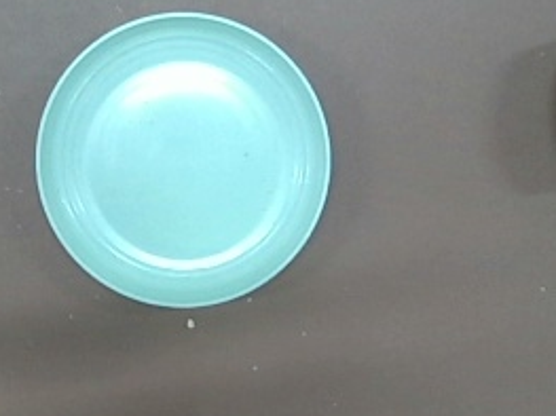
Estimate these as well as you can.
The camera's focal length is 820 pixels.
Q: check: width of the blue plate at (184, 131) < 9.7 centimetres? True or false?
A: false
